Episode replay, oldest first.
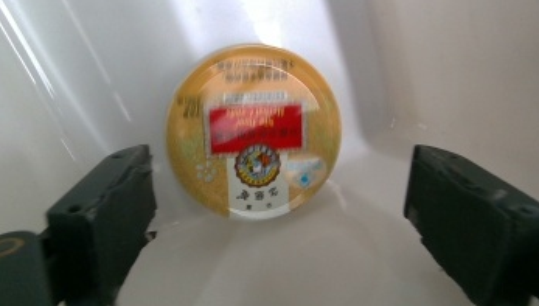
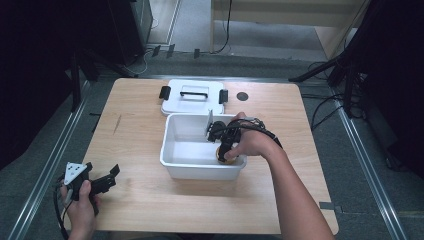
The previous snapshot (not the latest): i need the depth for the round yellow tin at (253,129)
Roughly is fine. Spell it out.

Thirteen centimetres

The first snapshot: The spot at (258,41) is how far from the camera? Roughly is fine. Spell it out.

Fifteen centimetres

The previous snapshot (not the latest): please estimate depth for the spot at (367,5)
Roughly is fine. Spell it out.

Sixteen centimetres

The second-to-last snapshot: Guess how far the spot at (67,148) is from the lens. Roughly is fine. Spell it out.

Fifteen centimetres

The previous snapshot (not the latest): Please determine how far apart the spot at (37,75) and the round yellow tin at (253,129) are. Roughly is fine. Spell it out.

Nine centimetres

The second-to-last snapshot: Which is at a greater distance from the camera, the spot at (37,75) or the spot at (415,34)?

The spot at (415,34)

